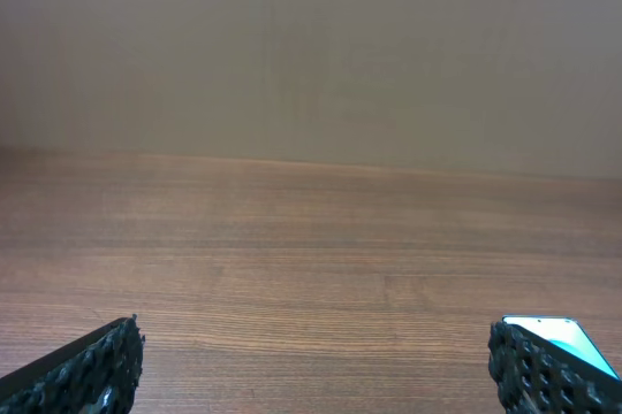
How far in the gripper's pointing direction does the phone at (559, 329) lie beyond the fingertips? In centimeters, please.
17.2 cm
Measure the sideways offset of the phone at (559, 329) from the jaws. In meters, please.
Right by 0.205 m
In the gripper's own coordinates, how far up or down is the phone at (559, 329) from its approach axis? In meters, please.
Down by 0.164 m
